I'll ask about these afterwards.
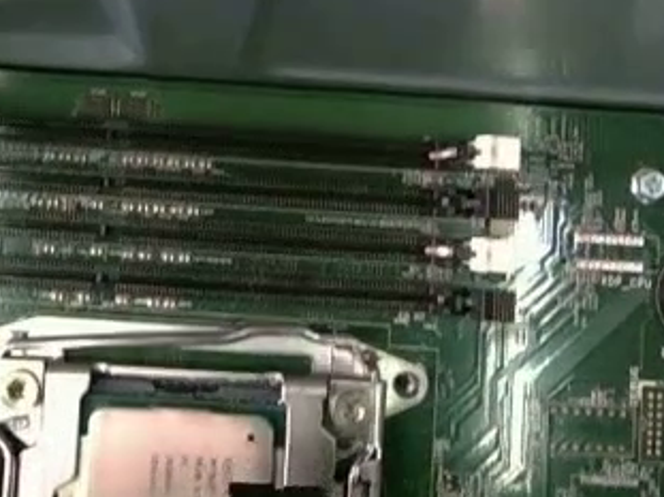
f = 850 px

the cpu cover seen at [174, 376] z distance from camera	17.6 cm
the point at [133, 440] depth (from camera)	17.4 cm
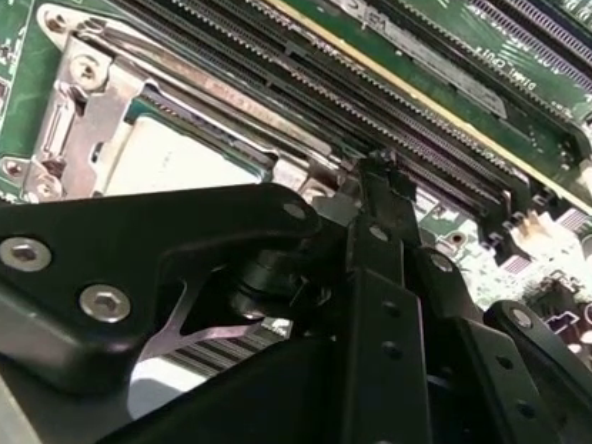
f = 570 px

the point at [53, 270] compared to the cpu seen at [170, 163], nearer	the point at [53, 270]
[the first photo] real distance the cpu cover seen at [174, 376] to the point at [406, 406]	5.1 cm
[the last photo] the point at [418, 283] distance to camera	11.8 cm
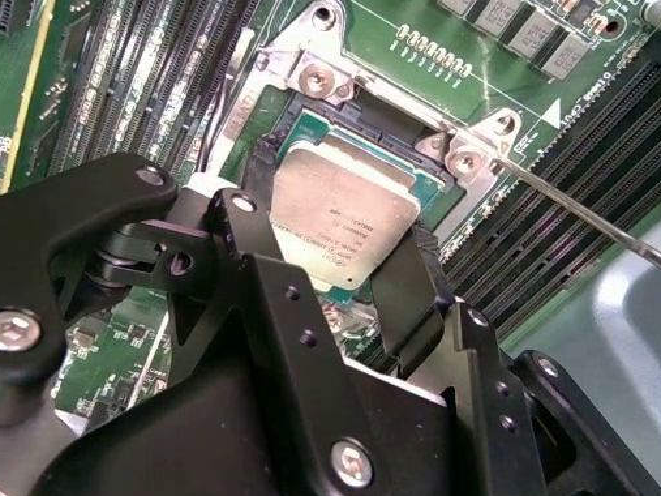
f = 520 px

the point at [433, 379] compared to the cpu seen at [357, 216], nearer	the point at [433, 379]
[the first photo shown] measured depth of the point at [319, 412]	18.0 cm
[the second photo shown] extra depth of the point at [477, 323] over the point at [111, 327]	3.9 cm
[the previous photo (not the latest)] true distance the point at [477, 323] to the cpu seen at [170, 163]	9.5 cm
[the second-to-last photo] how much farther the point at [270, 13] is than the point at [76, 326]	6.6 cm
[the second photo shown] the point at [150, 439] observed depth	6.5 cm
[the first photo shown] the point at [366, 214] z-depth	18.5 cm
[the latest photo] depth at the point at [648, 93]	13.5 cm
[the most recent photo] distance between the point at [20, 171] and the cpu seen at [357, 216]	8.6 cm
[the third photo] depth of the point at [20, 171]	11.4 cm
